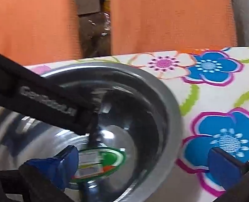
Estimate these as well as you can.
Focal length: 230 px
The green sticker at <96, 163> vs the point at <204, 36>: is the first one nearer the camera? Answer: yes
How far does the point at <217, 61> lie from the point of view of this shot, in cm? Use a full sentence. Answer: In this image, the depth of the point at <217, 61> is roughly 25.4 cm.
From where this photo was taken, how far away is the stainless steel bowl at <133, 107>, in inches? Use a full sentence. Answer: Seen from the camera, the stainless steel bowl at <133, 107> lies at a depth of 7.0 in.
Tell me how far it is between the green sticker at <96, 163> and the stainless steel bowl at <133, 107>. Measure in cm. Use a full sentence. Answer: The green sticker at <96, 163> and the stainless steel bowl at <133, 107> sit about 5.1 cm from each other.
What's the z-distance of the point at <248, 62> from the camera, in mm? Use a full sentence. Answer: The range from the camera to the point at <248, 62> is 243 mm.
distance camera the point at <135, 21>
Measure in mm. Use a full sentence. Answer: In this image, the depth of the point at <135, 21> is roughly 653 mm.
